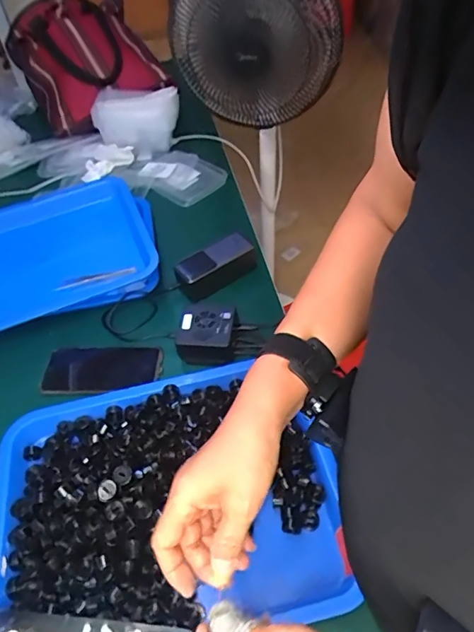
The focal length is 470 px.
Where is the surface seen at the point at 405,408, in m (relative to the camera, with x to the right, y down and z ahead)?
(0.096, 0.053, 0.269)

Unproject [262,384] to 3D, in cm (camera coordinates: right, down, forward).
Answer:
(1.9, 5.3, 36.6)

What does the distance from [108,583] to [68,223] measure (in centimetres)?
54.5

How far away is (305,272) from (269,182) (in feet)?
2.444

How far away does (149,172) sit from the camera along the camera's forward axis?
0.935 metres

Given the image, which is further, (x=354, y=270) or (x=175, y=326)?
(x=175, y=326)

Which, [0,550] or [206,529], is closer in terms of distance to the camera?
[206,529]

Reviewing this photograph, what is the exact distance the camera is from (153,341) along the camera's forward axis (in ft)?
2.227

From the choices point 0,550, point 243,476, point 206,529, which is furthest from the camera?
point 0,550

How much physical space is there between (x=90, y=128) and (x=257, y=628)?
0.874 m

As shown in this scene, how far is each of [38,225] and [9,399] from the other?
0.292 meters

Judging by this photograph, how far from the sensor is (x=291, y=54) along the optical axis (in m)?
0.885

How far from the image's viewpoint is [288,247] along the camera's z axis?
5.820 feet

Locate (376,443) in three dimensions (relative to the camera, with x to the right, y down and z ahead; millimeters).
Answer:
(90, 82, 303)

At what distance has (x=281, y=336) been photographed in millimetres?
390

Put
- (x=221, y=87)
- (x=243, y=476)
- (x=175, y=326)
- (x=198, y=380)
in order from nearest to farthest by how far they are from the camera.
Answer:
(x=243, y=476) → (x=198, y=380) → (x=175, y=326) → (x=221, y=87)

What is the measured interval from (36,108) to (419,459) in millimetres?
1049

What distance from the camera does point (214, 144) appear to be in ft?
3.438

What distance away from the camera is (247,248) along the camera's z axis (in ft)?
2.439

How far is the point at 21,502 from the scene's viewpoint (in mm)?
533

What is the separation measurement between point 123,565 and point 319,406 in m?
0.273

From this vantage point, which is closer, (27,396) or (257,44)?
(27,396)

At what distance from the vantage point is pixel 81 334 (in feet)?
2.297
